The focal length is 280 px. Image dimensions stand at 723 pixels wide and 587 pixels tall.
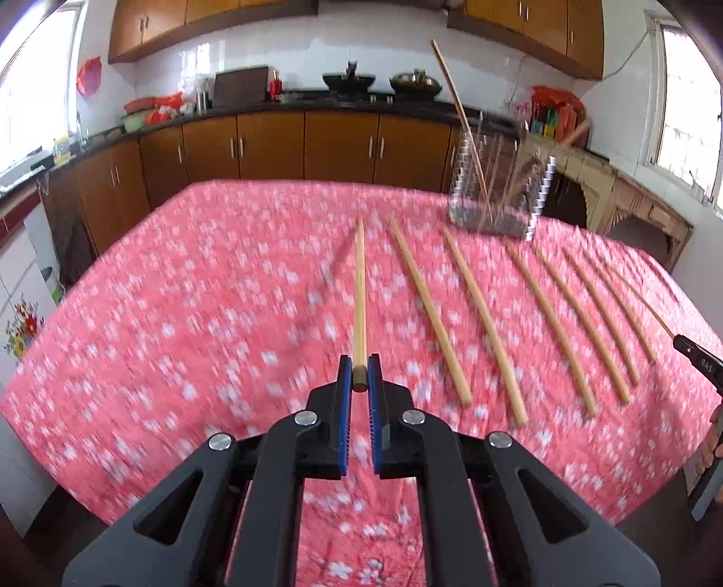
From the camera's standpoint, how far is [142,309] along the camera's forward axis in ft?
0.613

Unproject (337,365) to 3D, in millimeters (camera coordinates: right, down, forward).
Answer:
(-15, 46, 173)

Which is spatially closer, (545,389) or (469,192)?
(545,389)

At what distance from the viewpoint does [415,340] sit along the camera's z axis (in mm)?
195

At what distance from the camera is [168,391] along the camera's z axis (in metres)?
0.138

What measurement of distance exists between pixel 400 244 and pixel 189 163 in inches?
63.79

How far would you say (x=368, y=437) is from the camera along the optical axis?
0.445 ft

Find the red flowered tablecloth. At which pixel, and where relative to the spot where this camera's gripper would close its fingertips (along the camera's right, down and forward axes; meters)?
(181,294), offset (-0.157, -0.034, 0.079)

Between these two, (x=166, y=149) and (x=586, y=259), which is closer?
(x=586, y=259)

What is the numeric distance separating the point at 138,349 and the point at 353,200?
1.105 ft

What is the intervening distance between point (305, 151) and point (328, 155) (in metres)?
0.127

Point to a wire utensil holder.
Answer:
(497, 190)

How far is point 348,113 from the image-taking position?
3.854 feet

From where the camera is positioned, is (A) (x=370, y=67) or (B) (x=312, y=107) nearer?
(B) (x=312, y=107)

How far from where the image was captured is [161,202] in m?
1.439

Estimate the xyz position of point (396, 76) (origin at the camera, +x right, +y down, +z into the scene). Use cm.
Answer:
(20.2, -124.6, 123.3)

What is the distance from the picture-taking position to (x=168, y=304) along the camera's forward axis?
0.649 feet

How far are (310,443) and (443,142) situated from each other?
4.968 ft

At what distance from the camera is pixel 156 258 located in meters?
0.246
